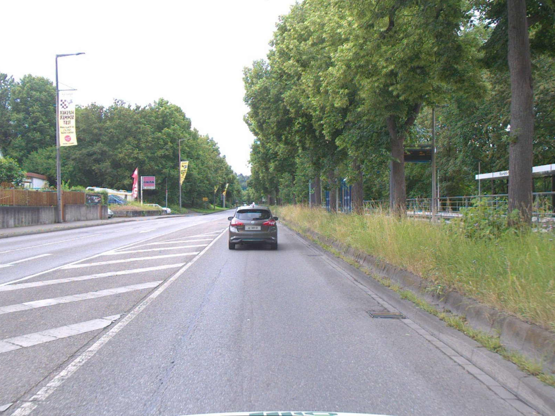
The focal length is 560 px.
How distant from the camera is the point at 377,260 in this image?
12633 millimetres

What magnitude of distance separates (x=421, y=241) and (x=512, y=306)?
4.06 meters

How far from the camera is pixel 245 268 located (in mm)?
13669

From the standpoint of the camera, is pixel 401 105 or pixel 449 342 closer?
pixel 449 342

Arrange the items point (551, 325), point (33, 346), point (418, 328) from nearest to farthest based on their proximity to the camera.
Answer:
1. point (551, 325)
2. point (33, 346)
3. point (418, 328)

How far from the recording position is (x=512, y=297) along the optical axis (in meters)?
6.26

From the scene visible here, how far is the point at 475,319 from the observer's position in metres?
6.96

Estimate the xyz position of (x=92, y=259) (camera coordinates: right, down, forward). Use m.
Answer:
(-5.16, 1.37, 15.54)

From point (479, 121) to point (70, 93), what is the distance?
3095cm

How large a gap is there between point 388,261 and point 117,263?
724cm

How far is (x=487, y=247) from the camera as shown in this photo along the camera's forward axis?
7492mm

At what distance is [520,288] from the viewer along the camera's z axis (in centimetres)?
607

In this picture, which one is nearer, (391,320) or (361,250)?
(391,320)

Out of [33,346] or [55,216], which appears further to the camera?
[55,216]

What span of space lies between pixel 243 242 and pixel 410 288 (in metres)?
10.1

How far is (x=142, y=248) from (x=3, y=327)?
13.4 metres

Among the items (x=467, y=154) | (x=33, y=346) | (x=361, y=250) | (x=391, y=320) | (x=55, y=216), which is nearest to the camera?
(x=33, y=346)

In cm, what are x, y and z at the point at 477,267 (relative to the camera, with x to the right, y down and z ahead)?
(263, 75, 745)

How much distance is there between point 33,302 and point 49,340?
2.66 metres

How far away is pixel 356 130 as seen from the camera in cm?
1959

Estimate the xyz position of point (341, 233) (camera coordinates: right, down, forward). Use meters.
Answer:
(2.07, 0.78, 18.09)

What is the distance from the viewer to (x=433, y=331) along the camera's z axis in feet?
23.1

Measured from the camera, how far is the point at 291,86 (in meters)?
26.2
